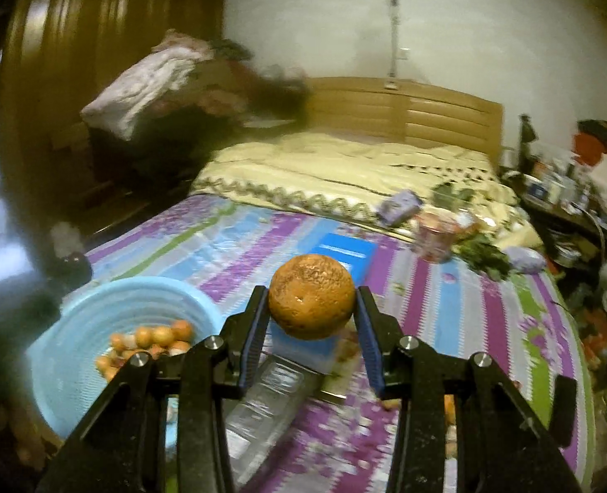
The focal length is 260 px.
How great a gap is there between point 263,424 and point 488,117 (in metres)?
1.87

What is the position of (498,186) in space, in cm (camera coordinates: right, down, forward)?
(82.6, -24.3, 82.5)

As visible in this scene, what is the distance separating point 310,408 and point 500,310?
466 millimetres

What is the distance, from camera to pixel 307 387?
0.859ft

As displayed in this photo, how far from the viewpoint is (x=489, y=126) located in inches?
46.75

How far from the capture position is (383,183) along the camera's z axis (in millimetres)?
938

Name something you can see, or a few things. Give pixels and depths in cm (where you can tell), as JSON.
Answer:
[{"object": "pink cup", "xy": [433, 235], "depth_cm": 58.9}, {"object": "clear plastic container", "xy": [266, 400]}, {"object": "basin", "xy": [103, 300], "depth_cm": 36.5}]

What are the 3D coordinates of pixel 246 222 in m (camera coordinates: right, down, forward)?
(-0.182, -0.075, 0.798)

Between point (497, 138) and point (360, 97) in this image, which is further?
point (360, 97)

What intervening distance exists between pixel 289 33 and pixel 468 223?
6.159 ft

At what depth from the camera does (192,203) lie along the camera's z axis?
93.8 centimetres

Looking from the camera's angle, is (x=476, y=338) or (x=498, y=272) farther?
(x=498, y=272)

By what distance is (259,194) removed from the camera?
922 mm

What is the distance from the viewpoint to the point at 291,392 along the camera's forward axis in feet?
0.83

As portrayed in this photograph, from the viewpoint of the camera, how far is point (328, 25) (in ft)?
4.37

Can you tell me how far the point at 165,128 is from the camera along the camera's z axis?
1075mm

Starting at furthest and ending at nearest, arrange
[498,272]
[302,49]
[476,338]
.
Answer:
[302,49], [498,272], [476,338]

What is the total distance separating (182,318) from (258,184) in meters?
0.64
